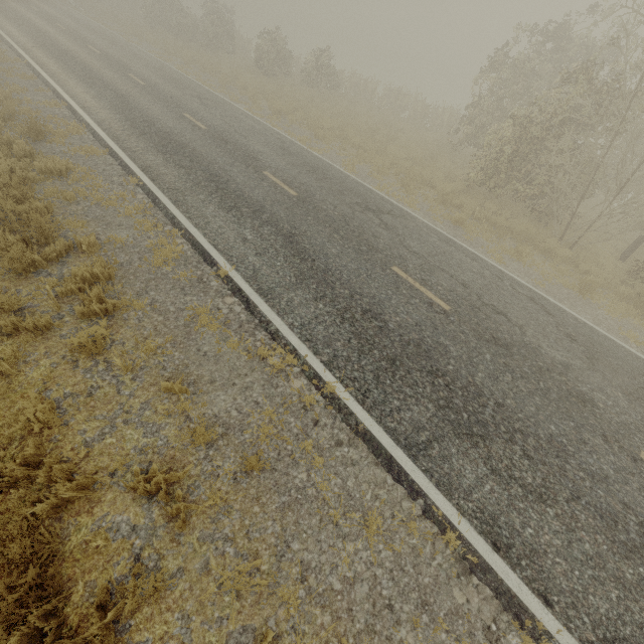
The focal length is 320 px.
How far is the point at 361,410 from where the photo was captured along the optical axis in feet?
16.9

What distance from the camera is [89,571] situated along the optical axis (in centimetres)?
336

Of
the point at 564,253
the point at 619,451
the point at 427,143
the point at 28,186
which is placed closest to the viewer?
the point at 619,451

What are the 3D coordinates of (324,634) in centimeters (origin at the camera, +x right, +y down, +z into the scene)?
(2, 304, 314)

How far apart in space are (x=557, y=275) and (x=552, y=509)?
8.41 meters

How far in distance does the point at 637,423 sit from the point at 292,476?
21.6 ft

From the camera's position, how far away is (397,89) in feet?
85.4

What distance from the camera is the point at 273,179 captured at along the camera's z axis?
34.5 feet

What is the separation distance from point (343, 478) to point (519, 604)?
242 centimetres

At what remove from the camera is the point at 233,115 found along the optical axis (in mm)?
14930

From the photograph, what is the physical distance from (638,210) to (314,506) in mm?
17695

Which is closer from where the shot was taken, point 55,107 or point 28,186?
point 28,186

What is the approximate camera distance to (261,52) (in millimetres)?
23609

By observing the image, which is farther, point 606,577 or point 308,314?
point 308,314

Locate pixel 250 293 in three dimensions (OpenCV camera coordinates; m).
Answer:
(-1.47, -0.59, 6.58)

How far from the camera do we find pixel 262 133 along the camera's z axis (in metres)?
13.9

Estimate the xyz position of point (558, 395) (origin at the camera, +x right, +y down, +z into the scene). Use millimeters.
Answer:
(4522, 1411, 6145)

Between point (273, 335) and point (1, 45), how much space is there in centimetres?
2245

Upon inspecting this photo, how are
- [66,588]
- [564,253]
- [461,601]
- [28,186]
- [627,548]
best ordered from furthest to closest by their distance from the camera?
[564,253], [28,186], [627,548], [461,601], [66,588]

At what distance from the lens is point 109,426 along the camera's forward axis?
171 inches

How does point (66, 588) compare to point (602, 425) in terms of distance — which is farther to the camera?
point (602, 425)

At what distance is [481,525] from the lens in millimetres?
4266

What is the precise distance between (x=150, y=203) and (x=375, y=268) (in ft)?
19.5
